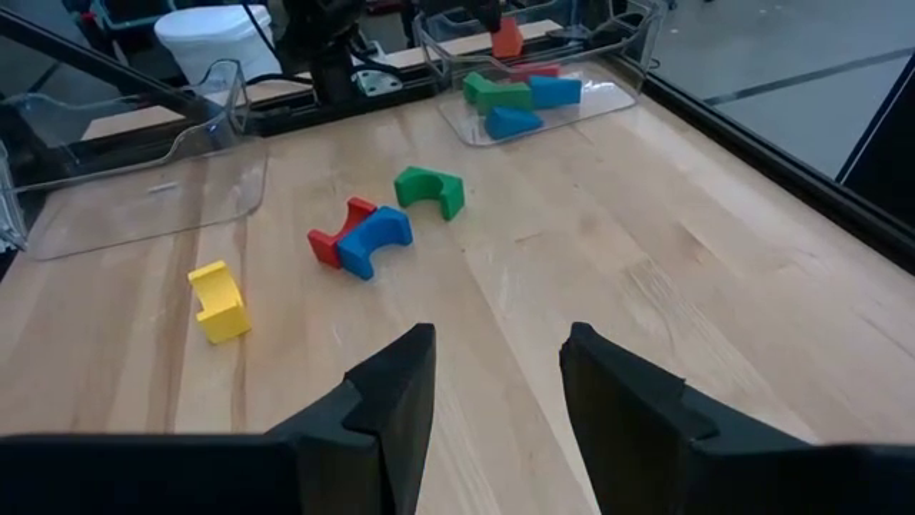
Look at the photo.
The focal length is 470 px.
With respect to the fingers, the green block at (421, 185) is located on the left.
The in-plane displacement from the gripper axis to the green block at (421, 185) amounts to 5.0 cm left and 3.6 cm down.
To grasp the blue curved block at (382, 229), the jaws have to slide left.
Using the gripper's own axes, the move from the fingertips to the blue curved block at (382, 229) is 8.0 cm left, 6.3 cm down and 29.4 cm forward.
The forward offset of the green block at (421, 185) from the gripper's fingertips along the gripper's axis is 35.0 cm.
